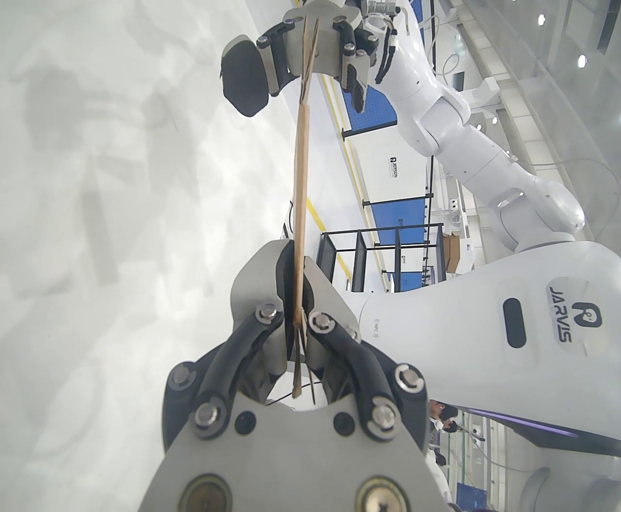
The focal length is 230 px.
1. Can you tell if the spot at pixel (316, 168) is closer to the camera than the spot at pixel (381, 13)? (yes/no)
No
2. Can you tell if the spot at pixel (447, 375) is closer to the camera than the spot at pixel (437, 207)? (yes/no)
Yes
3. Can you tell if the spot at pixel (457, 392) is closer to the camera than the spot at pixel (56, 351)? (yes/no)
No
